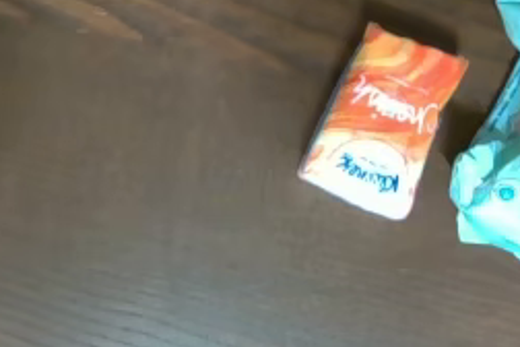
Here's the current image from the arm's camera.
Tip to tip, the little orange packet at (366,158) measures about 7.2 cm.
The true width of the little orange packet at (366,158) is 4.5 cm.
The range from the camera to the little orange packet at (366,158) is 28.6 cm.
